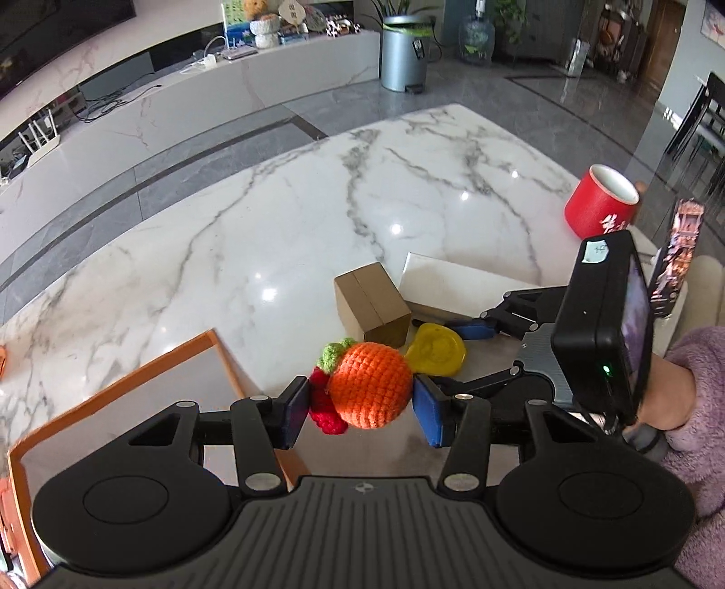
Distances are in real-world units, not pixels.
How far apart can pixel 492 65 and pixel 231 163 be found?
2.16 metres

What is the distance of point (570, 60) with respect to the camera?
225.7cm

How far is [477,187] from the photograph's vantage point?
17.38 inches

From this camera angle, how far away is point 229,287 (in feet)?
1.12

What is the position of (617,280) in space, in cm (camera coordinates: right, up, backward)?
(11.4, 0.9, -12.0)

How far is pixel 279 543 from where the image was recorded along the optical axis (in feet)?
0.14

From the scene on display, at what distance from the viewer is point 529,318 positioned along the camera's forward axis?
0.24 m

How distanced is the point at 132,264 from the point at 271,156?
95.9 centimetres

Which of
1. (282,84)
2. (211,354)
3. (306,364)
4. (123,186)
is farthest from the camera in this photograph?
(282,84)

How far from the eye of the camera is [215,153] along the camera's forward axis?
1.20 metres

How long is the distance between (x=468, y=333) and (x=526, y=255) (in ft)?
0.54

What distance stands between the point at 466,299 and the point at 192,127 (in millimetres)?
1520

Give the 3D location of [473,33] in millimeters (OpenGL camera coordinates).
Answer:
(784, 1886, -1728)

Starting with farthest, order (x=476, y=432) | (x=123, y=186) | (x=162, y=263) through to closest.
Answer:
(x=123, y=186) > (x=162, y=263) > (x=476, y=432)

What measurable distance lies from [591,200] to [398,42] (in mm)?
1498

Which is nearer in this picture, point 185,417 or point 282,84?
point 185,417

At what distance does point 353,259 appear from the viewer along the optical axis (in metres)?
0.36

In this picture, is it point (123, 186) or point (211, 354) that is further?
point (123, 186)

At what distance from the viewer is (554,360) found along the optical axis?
0.598ft

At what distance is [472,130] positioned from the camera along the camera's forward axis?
1.773 feet

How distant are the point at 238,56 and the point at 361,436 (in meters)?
1.63

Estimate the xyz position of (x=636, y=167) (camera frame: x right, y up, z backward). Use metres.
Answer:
(1.541, 0.750, -1.314)

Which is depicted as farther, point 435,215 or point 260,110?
point 260,110
